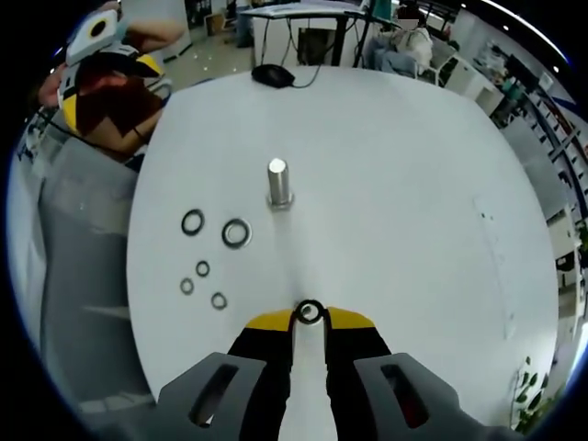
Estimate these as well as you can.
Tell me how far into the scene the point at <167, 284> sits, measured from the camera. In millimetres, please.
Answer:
187
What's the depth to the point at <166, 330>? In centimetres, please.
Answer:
16.5
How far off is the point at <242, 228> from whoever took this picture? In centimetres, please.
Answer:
21.8
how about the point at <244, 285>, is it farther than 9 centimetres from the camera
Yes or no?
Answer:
yes
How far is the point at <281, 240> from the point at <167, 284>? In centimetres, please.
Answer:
15.2
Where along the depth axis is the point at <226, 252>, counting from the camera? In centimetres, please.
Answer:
20.6
